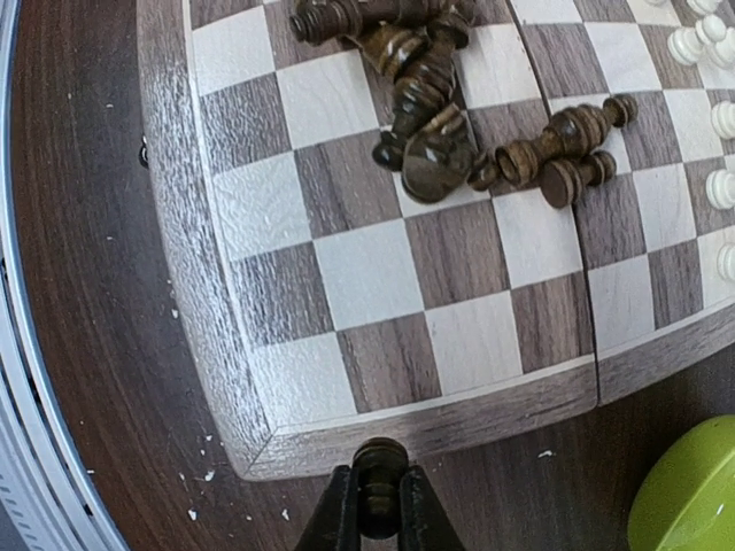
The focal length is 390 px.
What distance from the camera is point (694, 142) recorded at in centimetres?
11.6

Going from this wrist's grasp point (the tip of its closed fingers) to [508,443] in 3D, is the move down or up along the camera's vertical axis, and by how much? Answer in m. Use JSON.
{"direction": "down", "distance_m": 0.021}

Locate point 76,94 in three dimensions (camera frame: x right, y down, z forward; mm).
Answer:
(-153, -92, 146)

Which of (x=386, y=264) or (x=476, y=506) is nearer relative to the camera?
(x=386, y=264)

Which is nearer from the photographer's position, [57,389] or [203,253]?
[203,253]

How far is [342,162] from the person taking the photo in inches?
4.79

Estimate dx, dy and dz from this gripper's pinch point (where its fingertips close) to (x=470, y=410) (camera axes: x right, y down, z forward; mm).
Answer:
(32, -7, 35)

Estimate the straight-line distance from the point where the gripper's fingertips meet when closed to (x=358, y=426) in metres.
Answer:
0.037

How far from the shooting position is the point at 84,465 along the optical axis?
0.535 ft

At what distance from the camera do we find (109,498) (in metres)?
0.164

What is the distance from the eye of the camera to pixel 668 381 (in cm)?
15.0

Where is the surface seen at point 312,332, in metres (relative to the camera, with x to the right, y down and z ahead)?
(-0.020, 0.020, 0.127)

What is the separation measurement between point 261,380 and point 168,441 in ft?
0.265

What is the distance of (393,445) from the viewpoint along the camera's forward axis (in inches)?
3.80

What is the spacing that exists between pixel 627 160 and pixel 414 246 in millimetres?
87

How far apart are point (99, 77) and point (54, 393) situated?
171 millimetres

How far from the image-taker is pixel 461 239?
12.2 centimetres

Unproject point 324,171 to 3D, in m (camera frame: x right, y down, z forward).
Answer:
(-0.016, -0.032, 0.122)

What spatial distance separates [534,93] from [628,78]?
0.147 feet

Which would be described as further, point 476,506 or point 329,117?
point 476,506

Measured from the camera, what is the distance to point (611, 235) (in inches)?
4.75

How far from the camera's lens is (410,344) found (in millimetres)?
126

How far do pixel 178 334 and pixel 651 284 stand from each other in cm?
19.4

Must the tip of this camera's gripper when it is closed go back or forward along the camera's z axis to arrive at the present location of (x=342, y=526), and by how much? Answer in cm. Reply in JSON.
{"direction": "back", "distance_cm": 3.3}
